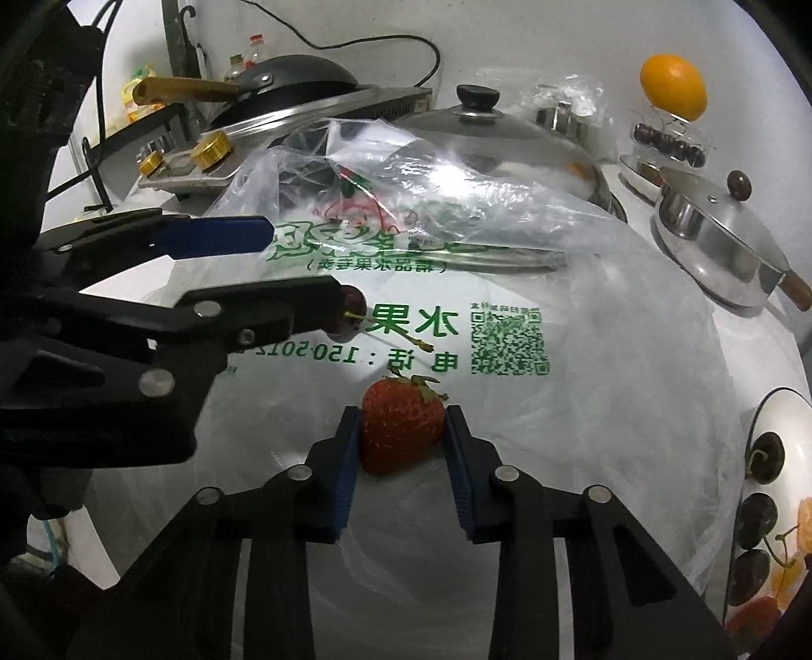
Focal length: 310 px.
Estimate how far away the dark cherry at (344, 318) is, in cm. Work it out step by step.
Actual span ≈ 2.7 cm
Opposite edges: (336, 337), (358, 290)
Span in pixels = √((358 − 336)² + (337 − 290)²) = 52 px
Distance from the camera = focal length × actual span / span in pixels = 310 × 2.7 / 52 = 16.1 cm
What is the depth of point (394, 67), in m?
0.45
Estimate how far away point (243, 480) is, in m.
0.11
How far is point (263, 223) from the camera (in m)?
0.14
